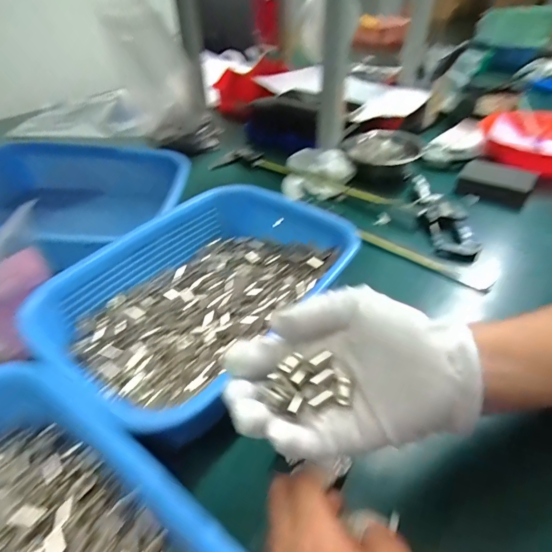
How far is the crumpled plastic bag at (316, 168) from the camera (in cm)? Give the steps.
Opposite edges: (286, 173), (355, 173)
Physical size across the line of sight: about 11.4 cm
Size in the image = 355 - 286 = 69 px
Focal length: about 380 px
Distance = focal length * physical size / size in the image = 380 * 11.4 / 69 = 62.8 cm
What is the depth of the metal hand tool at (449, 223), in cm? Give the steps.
Opposite edges: (421, 174), (468, 262)
Physical size across the line of sight: about 14.1 cm
Size in the image = sqrt((468 - 421)^2 + (262 - 174)^2) = 100 px
Distance = focal length * physical size / size in the image = 380 * 14.1 / 100 = 53.6 cm
